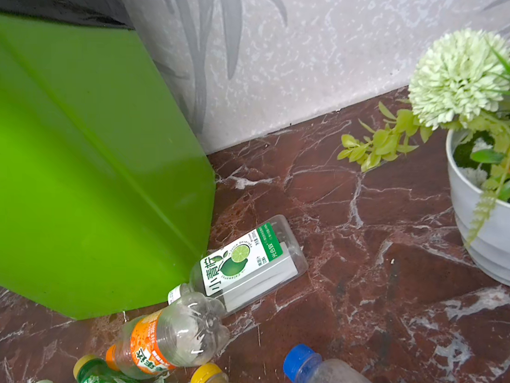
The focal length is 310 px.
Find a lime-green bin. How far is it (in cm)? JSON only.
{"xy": [22, 157], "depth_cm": 23.4}
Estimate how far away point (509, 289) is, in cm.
26.4
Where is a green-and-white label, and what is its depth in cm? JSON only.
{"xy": [254, 250], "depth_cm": 34.7}
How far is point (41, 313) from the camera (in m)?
0.505
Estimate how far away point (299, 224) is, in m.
0.398
